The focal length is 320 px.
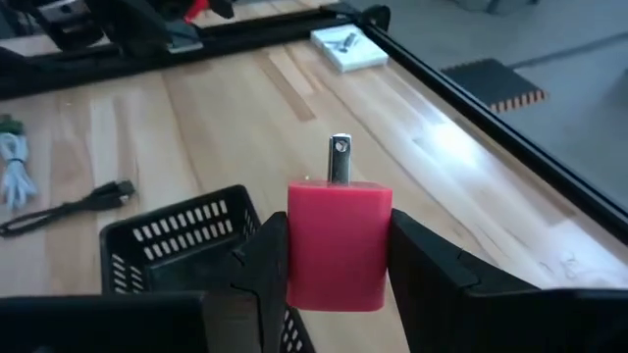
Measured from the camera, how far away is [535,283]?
0.28 metres

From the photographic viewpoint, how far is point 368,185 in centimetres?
10.7

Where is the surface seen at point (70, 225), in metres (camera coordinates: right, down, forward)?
(-0.229, 0.048, 0.299)

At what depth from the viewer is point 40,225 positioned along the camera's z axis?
0.971ft

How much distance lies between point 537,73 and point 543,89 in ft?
0.71

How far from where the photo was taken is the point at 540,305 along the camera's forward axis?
4.2 centimetres

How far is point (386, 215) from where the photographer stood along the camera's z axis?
0.10m

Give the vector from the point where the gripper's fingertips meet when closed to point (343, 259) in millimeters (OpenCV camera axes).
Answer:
(-1, 7, -12)

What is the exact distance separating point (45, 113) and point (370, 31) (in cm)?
49.9

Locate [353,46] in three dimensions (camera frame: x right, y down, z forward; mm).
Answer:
(67, -208, 521)

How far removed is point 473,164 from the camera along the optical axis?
0.37 metres

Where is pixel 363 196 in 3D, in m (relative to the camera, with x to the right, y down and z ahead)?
(0.015, 0.007, 0.095)

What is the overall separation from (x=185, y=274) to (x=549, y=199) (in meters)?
0.38

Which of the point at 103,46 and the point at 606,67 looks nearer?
the point at 103,46

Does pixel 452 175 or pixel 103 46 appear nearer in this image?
pixel 452 175

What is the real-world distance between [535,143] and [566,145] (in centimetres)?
171.8

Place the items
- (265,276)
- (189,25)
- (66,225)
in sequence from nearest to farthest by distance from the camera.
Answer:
(265,276)
(66,225)
(189,25)

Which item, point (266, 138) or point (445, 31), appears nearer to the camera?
point (266, 138)

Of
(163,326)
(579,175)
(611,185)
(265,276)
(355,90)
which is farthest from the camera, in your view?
(611,185)

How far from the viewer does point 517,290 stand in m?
0.06

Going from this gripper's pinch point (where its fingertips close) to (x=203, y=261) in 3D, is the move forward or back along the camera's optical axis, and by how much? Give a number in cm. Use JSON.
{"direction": "forward", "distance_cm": 16.8}

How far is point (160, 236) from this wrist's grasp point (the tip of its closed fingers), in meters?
0.21

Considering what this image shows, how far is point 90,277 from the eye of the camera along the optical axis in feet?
0.88

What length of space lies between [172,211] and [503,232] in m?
0.31

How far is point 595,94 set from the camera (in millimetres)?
2022

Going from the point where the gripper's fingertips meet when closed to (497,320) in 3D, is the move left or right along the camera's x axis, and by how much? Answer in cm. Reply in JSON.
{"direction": "right", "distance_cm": 1.9}

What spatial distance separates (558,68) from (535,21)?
0.76 metres
